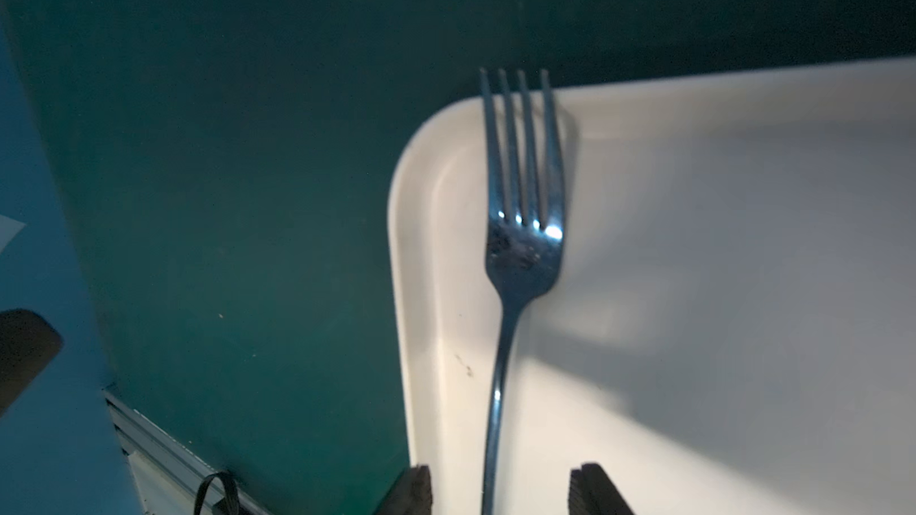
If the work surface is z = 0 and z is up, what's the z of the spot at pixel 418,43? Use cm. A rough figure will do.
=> It's 0 cm up.
